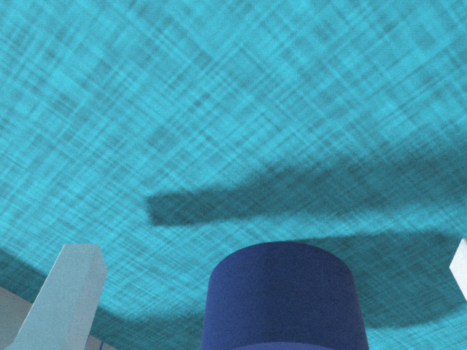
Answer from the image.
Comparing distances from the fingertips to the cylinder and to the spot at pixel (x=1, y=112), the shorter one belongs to the cylinder.
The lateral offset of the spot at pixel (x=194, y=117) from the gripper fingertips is 2 cm left.
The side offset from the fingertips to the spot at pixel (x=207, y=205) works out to 2 cm left.
